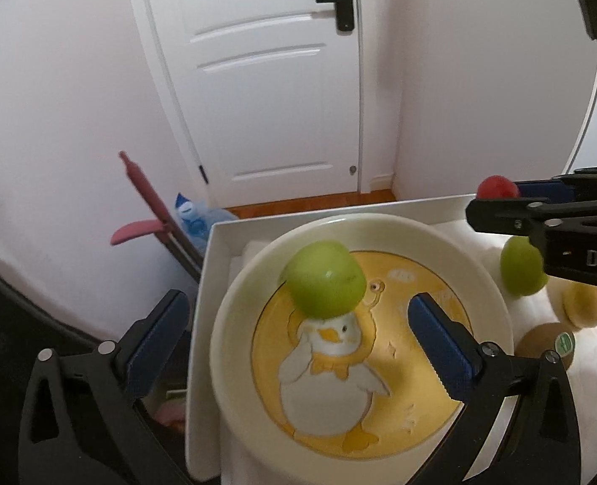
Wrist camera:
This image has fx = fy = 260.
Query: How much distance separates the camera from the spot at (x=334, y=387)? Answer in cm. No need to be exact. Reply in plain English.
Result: From the viewpoint of this photo, the spot at (x=334, y=387) is 15 centimetres away.
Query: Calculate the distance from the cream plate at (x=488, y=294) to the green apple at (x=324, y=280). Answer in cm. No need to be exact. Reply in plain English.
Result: As the crow flies, the cream plate at (x=488, y=294) to the green apple at (x=324, y=280) is 12 centimetres.
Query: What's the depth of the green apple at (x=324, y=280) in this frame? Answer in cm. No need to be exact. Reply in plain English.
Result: The camera sees the green apple at (x=324, y=280) at a depth of 15 centimetres.
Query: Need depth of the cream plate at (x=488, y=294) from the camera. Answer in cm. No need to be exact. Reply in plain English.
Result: The cream plate at (x=488, y=294) sits 15 centimetres from the camera.
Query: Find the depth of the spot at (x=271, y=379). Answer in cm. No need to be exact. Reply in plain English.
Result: The picture puts the spot at (x=271, y=379) at a depth of 16 centimetres.
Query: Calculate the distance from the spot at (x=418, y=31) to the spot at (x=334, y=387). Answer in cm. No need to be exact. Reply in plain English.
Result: The distance separating the spot at (x=418, y=31) and the spot at (x=334, y=387) is roughly 100 centimetres.
